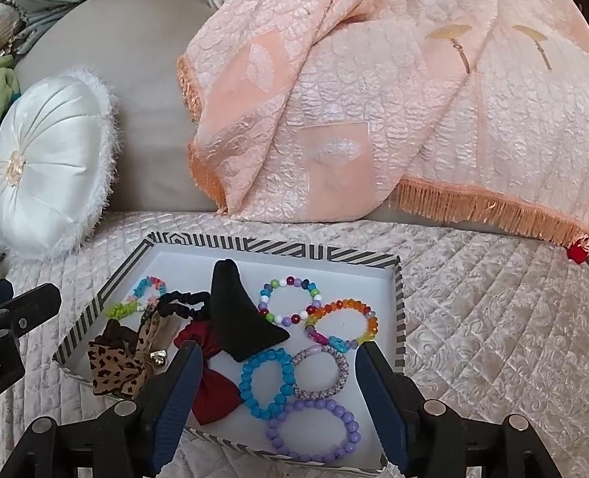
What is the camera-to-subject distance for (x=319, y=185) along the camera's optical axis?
1.396 feet

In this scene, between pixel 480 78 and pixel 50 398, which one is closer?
pixel 50 398

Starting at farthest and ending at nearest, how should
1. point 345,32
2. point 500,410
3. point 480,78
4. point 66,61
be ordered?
point 66,61
point 345,32
point 480,78
point 500,410

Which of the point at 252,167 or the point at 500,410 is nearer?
the point at 500,410

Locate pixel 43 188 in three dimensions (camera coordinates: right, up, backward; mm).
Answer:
(-416, 99, -380)

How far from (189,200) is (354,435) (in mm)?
477

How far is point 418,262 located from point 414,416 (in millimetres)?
324

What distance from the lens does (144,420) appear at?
0.064 meters

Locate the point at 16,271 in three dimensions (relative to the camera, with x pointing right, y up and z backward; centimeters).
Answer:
(-54.9, -4.7, -41.5)

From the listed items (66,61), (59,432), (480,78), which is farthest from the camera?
(66,61)

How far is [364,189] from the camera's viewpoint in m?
0.404

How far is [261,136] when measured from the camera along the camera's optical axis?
405 mm

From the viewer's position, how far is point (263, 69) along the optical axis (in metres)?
0.371

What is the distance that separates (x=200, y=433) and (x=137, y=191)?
506mm

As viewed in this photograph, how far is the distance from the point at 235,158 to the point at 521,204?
0.436 meters

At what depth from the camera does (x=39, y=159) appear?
37.5 centimetres

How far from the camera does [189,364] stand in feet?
0.311

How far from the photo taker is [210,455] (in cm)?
19.2

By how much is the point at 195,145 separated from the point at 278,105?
0.133m

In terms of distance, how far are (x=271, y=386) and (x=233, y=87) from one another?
37.3 cm

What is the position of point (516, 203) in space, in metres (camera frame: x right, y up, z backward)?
(0.332, 0.061, -0.366)

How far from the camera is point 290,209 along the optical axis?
45.0 centimetres

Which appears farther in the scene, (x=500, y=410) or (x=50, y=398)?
(x=50, y=398)
